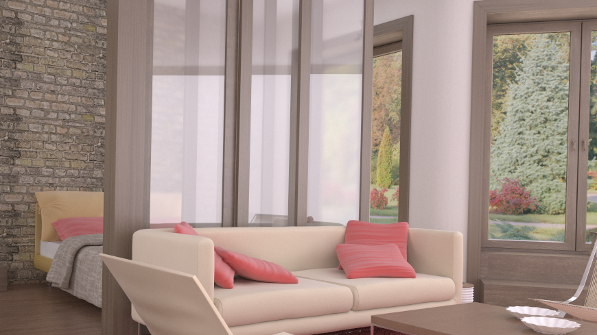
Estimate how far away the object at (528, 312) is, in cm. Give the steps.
Opposite edges: (508, 312), (558, 312)
Physical size ≈ 25.0 cm
Apparent size = 558 − 508 = 50 px
Focal length ≈ 610 px
Depth = focal length × physical size ÷ apparent size = 610 × 25.0 ÷ 50 = 305.0 cm
